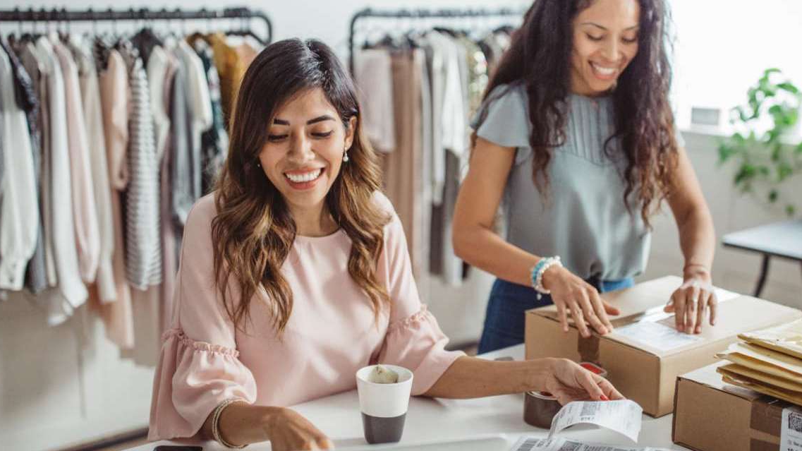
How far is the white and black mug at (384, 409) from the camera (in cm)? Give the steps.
Edges: (384, 364), (384, 444)
Actual span: about 11.7 cm
Span in the image = 444 - 364 = 80 px
Focal length: about 950 px
Distance = focal length * actual span / span in the image = 950 * 11.7 / 80 = 138.9 cm
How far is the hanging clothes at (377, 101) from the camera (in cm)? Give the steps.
Edges: (375, 49), (380, 152)
Actual span: about 37.6 cm
Span in the image = sqrt((380 - 375)^2 + (152 - 49)^2) = 103 px
Distance = focal length * actual span / span in the image = 950 * 37.6 / 103 = 346.8 cm
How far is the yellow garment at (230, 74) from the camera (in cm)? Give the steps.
Edges: (209, 33), (231, 125)
Actual span: about 30.1 cm
Span in the image = sqrt((231 - 209)^2 + (125 - 33)^2) = 95 px
Distance = focal length * actual span / span in the image = 950 * 30.1 / 95 = 301.0 cm
